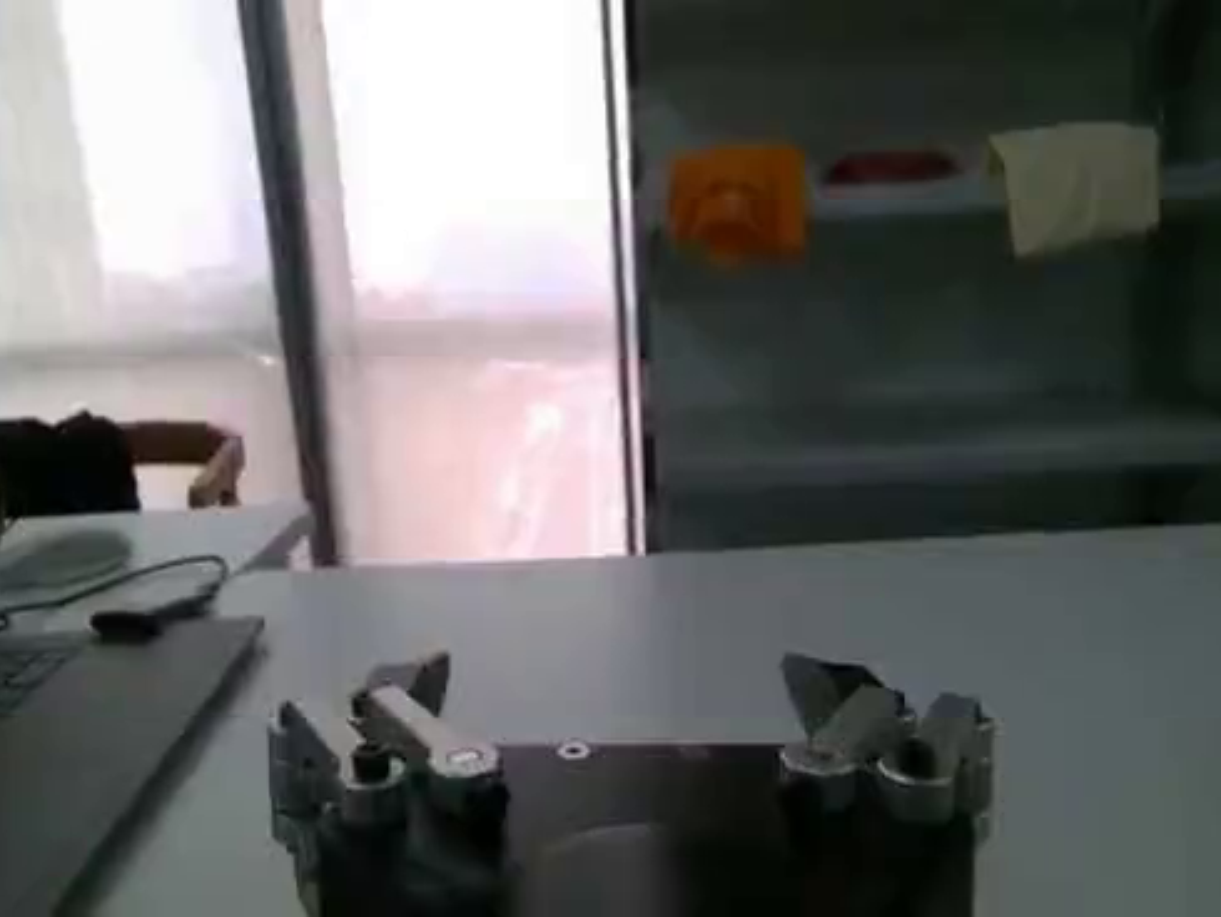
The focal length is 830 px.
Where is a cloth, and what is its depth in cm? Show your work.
Pixel: (1077, 168)
Edge pixels: (1008, 195), (1158, 171)
Size in the image = √((1158 − 1008)² + (195 − 171)²) = 152 px
Real size ≈ 19.6 cm
Depth = focal length × real size ÷ size in the image = 830 × 19.6 ÷ 152 = 107.0 cm
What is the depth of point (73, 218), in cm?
175.4
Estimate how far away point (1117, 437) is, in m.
1.176
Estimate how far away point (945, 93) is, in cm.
141.5
